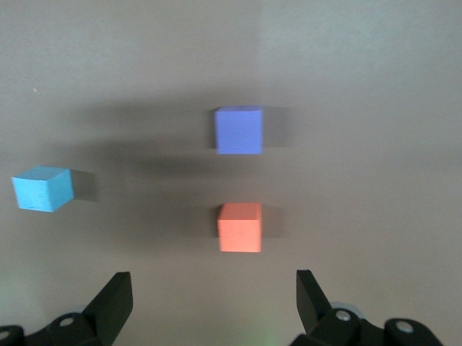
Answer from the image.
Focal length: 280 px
If this photo were turned upside down, would the orange block at x=240, y=228 show up to the left or right of the blue block at x=44, y=188?
[a] right [b] left
b

After turning the picture upside down, would the orange block at x=240, y=228 end up nearer the top edge than the purple block at x=240, y=130?
[a] yes [b] no
a

In a mirror-image copy of this photo, is the purple block at x=240, y=130 to the left or right of the blue block at x=44, y=188?
[a] left [b] right
a

